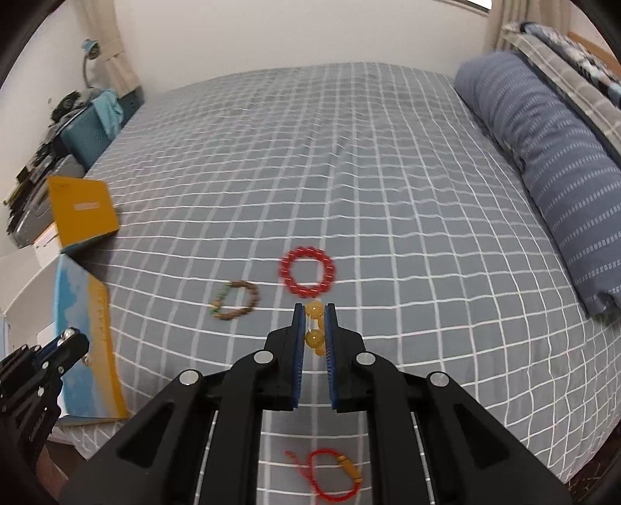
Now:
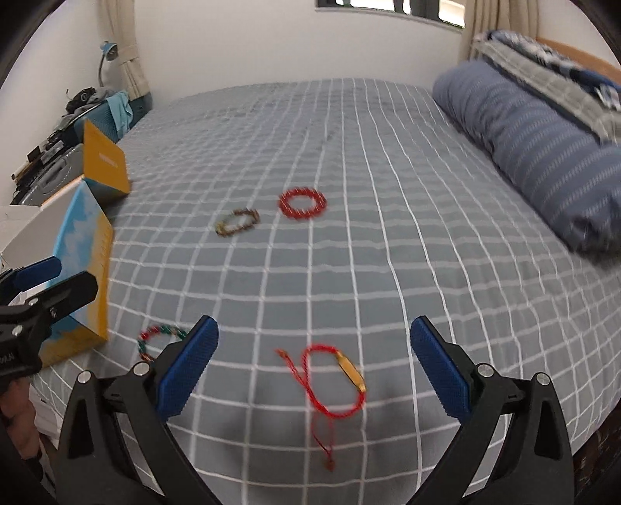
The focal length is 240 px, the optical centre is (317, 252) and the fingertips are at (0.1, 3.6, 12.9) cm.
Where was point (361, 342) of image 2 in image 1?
[361, 445]
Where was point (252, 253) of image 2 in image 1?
[254, 348]
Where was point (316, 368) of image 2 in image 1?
[320, 466]
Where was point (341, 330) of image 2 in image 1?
[343, 436]
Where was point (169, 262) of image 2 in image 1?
[169, 349]
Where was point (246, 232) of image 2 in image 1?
[245, 316]
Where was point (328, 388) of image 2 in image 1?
[330, 479]
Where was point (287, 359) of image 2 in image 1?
[295, 458]
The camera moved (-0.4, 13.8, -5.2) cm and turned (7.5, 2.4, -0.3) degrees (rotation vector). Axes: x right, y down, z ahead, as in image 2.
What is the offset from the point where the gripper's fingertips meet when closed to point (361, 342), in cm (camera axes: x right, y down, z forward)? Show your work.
Same point in image 1: (361, 445)
Lens distortion: too large to triangulate
Estimated depth ≈ 21.3 cm
Right of the camera ≈ 4.2 cm
Down from the camera ≈ 8.5 cm
From the fingertips = (right, down, depth) - fingertips = (4.2, 8.5, 21.3) - (0.1, 3.6, 12.9) = (4.1, 4.9, 8.4) cm
Is that point where the fingertips would close? no
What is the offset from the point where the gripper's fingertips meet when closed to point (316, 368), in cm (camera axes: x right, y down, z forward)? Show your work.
Same point in image 1: (320, 466)
Lens distortion: too large to triangulate
Estimated depth ≈ 19.6 cm
Right of the camera ≈ -0.1 cm
Down from the camera ≈ 10.3 cm
From the fingertips = (right, down, depth) - fingertips = (-0.1, 10.3, 19.6) - (0.1, 3.6, 12.9) = (-0.2, 6.7, 6.7) cm
Is that point where the fingertips would close? no
